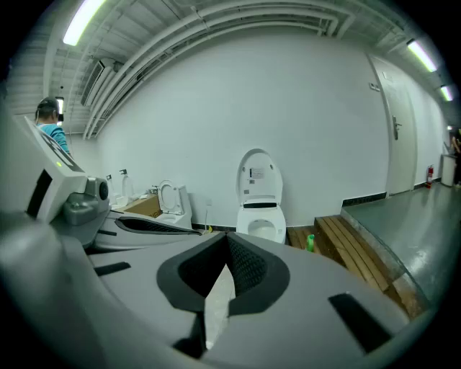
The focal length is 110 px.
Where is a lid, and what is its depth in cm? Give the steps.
Position in the image: (260, 181)
Edge pixels: (237, 177), (281, 176)
Apparent span = sqrt((281 - 237)^2 + (177 - 176)^2) = 44 px
True span ≈ 41.4 cm
Depth = focal length * true span / apparent span = 110 * 41.4 / 44 = 103.5 cm
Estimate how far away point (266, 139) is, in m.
0.989
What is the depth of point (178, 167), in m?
1.325
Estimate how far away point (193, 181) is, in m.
1.316
